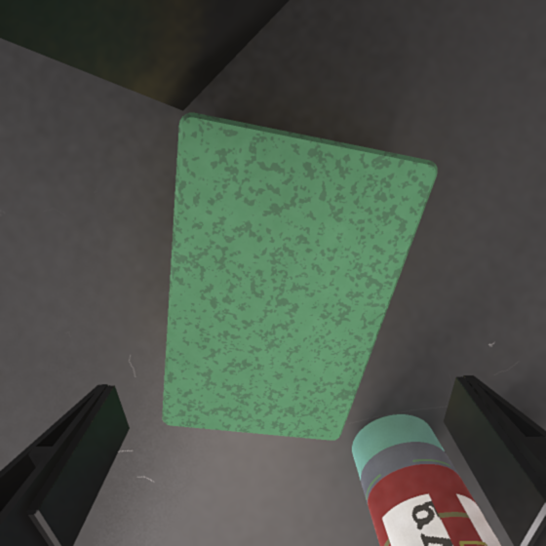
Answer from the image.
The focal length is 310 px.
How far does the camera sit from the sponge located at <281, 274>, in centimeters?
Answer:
8.3 cm
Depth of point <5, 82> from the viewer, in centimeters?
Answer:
9.1 cm
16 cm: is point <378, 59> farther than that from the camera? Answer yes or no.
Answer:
no
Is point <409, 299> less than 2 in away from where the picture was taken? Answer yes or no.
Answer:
no
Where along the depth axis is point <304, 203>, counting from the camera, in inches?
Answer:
3.0 in
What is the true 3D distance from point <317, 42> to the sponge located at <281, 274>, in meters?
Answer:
0.069 m
